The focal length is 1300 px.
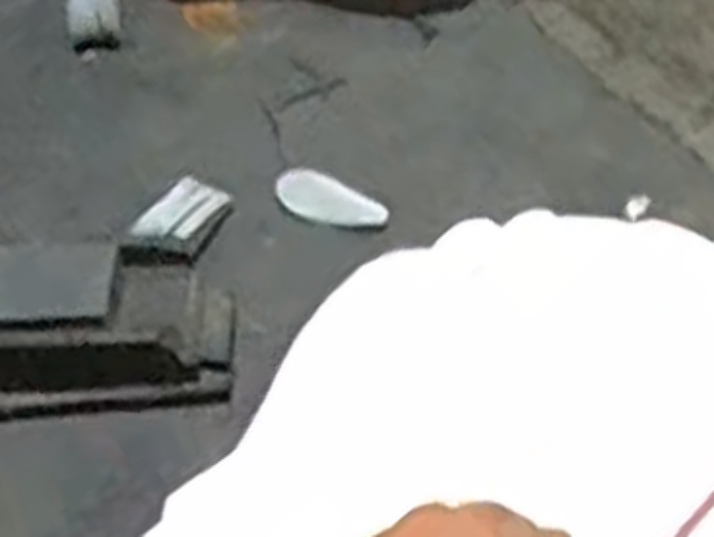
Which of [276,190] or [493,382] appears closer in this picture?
[493,382]

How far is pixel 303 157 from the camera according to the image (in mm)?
855

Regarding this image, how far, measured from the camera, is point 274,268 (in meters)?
0.81

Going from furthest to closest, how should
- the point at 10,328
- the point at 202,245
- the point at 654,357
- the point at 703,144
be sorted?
the point at 703,144 > the point at 202,245 > the point at 10,328 > the point at 654,357

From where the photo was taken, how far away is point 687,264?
63.5 centimetres

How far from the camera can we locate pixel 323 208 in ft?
2.65

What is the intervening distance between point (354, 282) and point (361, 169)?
184mm

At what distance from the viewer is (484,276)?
652 mm

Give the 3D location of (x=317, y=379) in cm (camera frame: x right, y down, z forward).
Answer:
(-2.0, 5.7, 67.0)

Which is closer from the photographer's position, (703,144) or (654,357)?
(654,357)

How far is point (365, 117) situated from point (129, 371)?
260 mm

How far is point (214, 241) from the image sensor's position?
2.610 ft

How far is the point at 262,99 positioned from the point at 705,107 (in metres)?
0.30

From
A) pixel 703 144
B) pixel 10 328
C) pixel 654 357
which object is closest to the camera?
pixel 654 357

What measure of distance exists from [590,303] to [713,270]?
2.48 inches

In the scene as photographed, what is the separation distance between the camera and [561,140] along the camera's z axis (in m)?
0.87

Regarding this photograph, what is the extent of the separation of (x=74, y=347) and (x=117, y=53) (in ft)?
0.89

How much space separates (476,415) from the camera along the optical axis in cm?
63.6

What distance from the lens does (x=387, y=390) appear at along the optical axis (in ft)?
2.15

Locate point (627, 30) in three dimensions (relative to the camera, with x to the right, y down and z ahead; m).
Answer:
(0.195, -0.172, 0.935)

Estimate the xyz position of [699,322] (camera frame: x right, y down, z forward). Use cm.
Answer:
(16.3, 2.6, 61.9)

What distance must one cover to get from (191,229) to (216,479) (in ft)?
0.61

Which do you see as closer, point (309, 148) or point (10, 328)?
point (10, 328)
